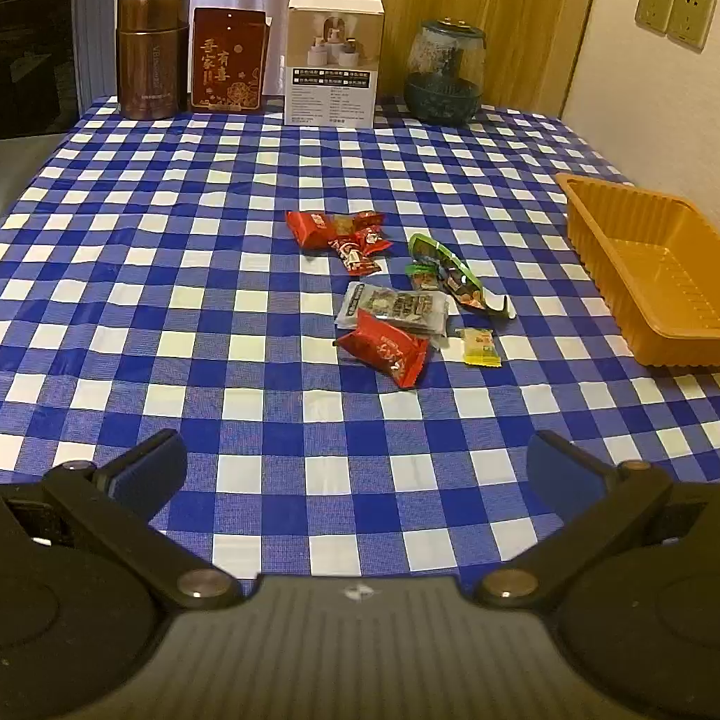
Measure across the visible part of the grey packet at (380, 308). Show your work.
True span: about 8.6 cm
Endpoints: (341, 304), (448, 316)
Apparent span = sqrt((448 - 341)^2 + (316 - 304)^2) = 108 px
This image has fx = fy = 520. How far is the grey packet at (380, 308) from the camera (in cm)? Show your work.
Depth = focal length * true span / apparent span = 520 * 8.6 / 108 = 41.4 cm
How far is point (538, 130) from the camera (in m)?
0.836
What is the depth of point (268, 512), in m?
0.282
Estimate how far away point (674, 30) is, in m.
0.575
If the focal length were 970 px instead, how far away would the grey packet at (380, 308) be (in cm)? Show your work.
Depth = focal length * true span / apparent span = 970 * 8.6 / 108 = 77.2 cm
